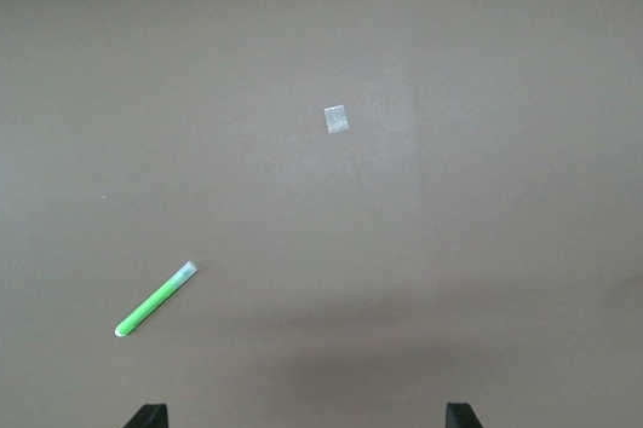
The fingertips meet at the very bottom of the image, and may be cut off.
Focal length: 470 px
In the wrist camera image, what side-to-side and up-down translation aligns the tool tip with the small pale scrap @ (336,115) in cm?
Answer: right 0.7 centimeters; up 17.1 centimeters
